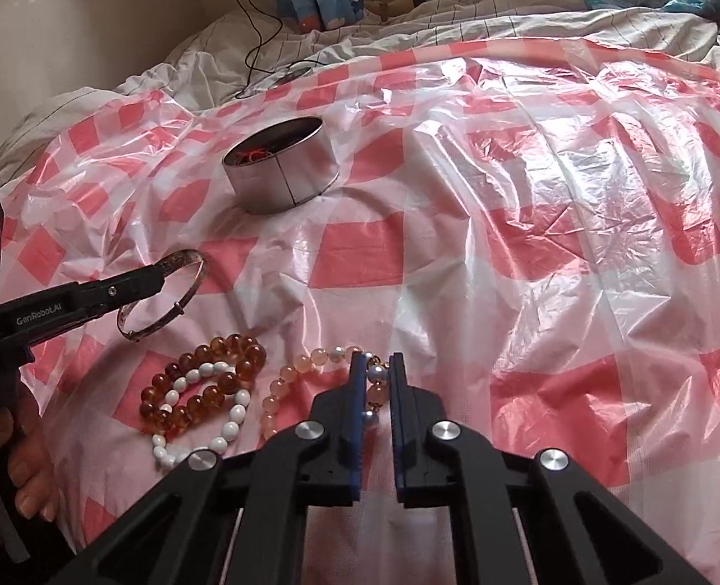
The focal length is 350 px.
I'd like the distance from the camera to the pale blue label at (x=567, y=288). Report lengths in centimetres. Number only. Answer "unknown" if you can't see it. unknown
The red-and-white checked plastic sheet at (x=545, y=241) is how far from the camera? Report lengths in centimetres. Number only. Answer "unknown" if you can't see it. 16.8
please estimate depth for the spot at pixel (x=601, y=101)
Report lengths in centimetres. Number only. 24.5
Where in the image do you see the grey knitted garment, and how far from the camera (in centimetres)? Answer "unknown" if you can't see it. unknown
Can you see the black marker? No.
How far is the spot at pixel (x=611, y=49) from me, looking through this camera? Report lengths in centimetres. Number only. 31.9
